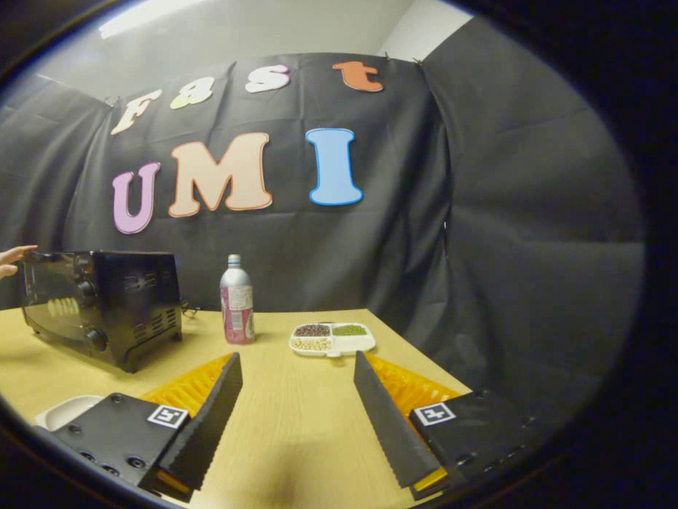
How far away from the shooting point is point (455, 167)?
0.764 metres

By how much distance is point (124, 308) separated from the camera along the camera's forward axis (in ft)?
0.798

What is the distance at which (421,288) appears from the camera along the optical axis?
869 mm

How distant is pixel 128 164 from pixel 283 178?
29.14 inches

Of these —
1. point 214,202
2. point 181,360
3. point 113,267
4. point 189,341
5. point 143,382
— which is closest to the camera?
point 143,382

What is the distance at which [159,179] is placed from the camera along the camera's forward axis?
0.679 m

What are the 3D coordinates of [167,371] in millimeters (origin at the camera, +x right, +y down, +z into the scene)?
(-255, 209, 251)

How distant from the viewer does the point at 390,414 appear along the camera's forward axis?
0.079 metres

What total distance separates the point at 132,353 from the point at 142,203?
74.8 cm

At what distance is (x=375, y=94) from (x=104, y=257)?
1.063 metres

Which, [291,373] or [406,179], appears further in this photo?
[406,179]

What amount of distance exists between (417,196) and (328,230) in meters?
0.355

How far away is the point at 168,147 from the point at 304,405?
3.451 ft

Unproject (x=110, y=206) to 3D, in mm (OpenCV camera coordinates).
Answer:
(-970, -262, 653)

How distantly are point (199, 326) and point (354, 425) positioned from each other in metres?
0.528

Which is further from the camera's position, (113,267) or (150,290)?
(150,290)

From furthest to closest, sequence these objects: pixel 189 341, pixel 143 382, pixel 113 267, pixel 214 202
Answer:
1. pixel 214 202
2. pixel 189 341
3. pixel 113 267
4. pixel 143 382

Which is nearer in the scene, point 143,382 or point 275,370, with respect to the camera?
point 143,382

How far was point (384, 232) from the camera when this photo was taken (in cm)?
78.3

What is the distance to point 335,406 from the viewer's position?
23.1 cm

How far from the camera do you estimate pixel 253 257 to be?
74.2 cm

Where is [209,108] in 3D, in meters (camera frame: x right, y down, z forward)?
(-0.498, -0.708, 0.697)

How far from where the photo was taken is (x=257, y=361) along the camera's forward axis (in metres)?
0.349
